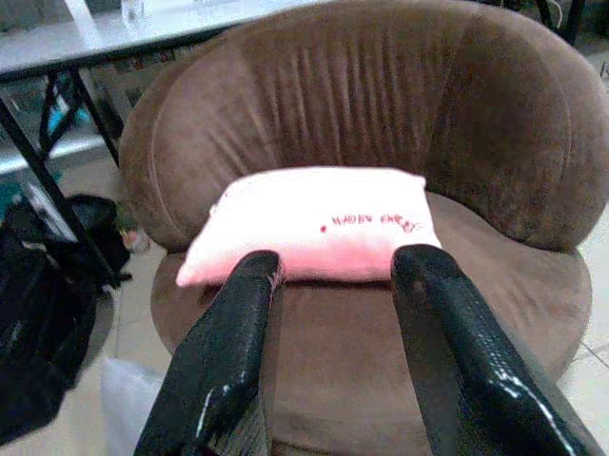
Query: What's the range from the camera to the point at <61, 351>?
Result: Its depth is about 104.8 centimetres.
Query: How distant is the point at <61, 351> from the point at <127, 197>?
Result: The distance is about 61.3 centimetres.
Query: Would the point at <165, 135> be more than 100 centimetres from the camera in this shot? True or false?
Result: false
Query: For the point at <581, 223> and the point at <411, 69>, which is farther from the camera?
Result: The point at <411, 69>, I'd say.
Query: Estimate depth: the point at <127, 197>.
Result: Depth: 71.0 centimetres.
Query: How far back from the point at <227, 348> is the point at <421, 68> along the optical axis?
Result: Roughly 69.7 centimetres.
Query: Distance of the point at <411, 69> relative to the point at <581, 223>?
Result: Looks like 41.0 centimetres.
